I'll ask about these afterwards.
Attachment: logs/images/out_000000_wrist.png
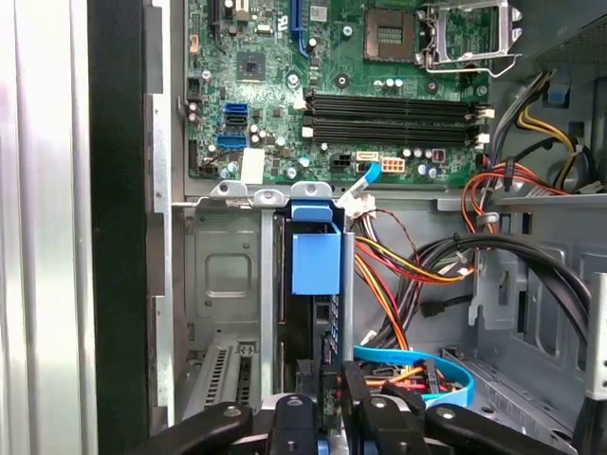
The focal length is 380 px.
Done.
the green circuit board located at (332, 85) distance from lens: 0.295 metres.
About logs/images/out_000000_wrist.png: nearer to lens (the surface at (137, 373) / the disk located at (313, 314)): The surface at (137, 373).
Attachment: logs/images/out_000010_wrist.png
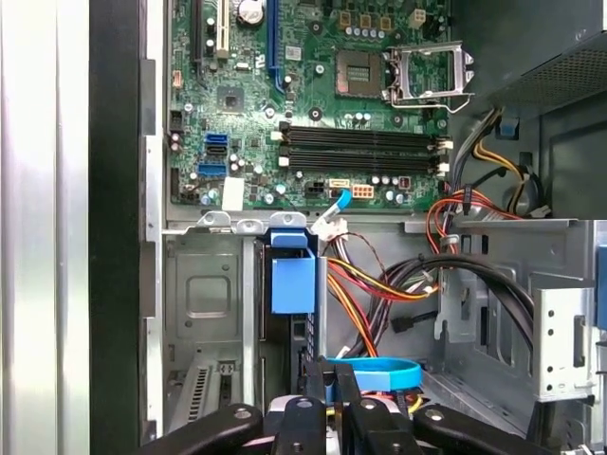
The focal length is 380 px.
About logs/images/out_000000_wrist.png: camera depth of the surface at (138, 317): 0.137 metres.
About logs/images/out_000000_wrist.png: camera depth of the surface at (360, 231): 0.303 metres.
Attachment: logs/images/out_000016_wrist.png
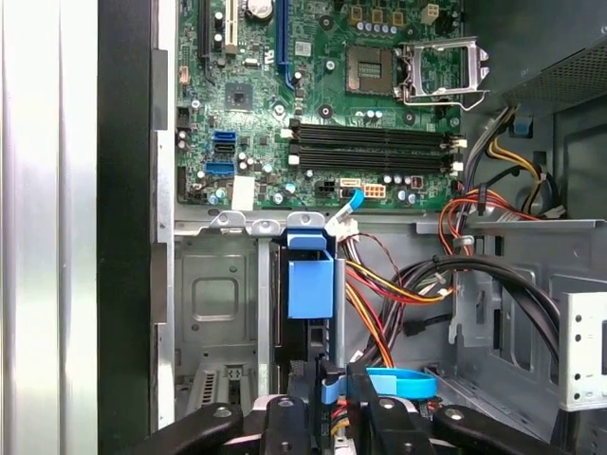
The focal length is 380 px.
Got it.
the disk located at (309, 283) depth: 0.168 metres.
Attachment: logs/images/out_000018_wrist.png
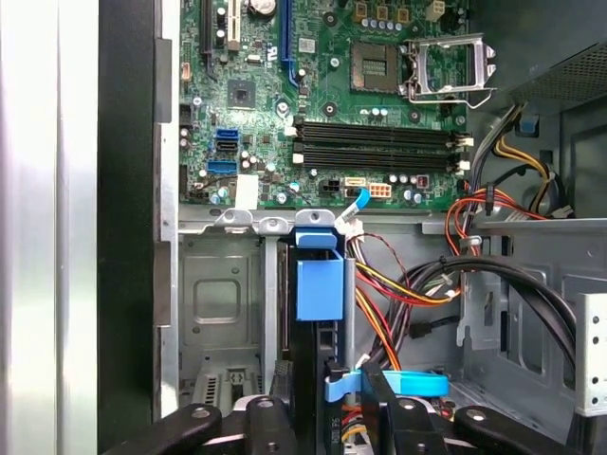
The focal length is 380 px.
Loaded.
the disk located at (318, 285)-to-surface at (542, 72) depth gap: 0.099 metres.
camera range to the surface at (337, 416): 0.161 metres.
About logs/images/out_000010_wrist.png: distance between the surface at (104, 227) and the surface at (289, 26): 0.251 metres.
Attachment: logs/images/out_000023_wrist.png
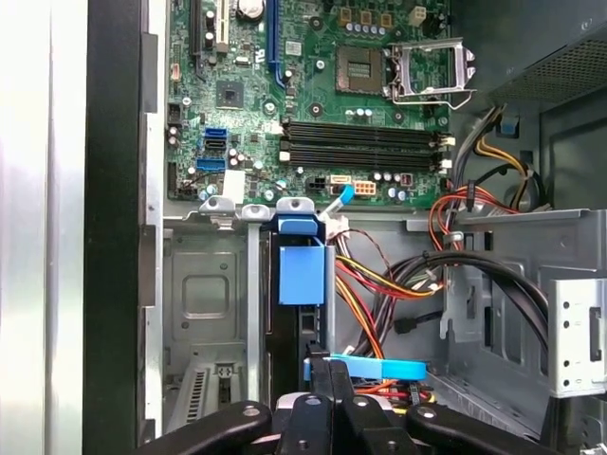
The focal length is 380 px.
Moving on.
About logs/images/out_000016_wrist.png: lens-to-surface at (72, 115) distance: 0.295 metres.
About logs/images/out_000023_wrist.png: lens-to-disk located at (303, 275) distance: 0.168 metres.
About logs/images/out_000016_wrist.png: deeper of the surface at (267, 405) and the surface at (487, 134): The surface at (487, 134).
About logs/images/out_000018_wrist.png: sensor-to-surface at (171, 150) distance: 0.141 metres.
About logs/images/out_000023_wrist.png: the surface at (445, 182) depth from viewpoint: 0.330 metres.
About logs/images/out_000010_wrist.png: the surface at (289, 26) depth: 0.316 metres.
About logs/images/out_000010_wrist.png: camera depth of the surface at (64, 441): 0.306 metres.
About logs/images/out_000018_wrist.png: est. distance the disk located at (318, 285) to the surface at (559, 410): 0.193 metres.
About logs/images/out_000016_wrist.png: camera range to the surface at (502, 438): 0.093 metres.
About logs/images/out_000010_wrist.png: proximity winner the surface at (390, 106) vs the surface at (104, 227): The surface at (104, 227).
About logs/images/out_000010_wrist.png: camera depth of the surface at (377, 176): 0.323 metres.
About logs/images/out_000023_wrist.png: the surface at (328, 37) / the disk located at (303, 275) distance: 0.240 metres.
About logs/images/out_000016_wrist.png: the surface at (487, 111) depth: 0.341 metres.
